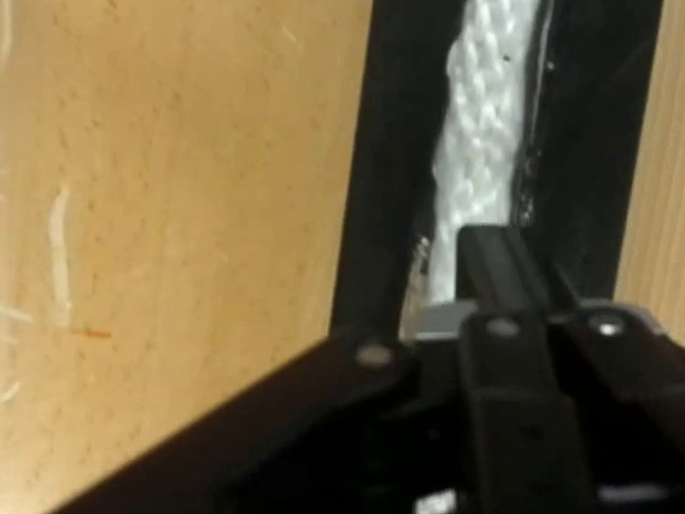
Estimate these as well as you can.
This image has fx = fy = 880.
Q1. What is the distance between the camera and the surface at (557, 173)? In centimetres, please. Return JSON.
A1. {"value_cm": 20.8}

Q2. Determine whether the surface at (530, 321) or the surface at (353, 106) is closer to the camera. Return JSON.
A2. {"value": "surface at (530, 321)"}

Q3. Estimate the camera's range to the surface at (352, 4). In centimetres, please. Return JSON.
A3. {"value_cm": 26.3}

